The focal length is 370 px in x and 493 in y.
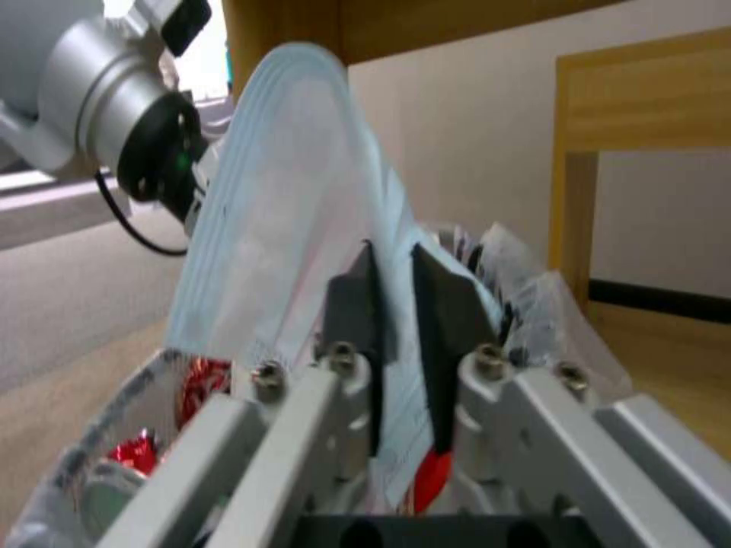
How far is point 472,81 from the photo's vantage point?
1127mm

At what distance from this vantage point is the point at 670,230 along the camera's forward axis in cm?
95.2

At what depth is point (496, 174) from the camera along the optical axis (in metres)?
1.154

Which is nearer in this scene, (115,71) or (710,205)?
(115,71)

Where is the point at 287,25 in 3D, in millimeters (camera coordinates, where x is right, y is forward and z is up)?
(-196, 923, 469)

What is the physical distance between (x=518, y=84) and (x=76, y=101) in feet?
3.585

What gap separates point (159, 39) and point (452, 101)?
1.067 m

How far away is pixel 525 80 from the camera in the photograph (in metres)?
1.046

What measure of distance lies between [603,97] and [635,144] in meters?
0.056

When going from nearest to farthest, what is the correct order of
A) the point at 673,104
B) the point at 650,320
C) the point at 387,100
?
the point at 673,104 < the point at 650,320 < the point at 387,100

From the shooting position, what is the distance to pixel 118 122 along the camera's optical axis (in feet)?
0.723

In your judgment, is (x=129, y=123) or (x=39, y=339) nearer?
(x=129, y=123)

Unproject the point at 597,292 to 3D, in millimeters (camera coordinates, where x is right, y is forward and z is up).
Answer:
(663, 1051, -39)

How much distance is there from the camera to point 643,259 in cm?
100.2

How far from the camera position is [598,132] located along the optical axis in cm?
45.0

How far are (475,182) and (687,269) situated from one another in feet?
1.904

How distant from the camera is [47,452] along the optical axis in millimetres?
782

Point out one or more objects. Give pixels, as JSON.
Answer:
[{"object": "pale blue mask", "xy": [288, 214]}]
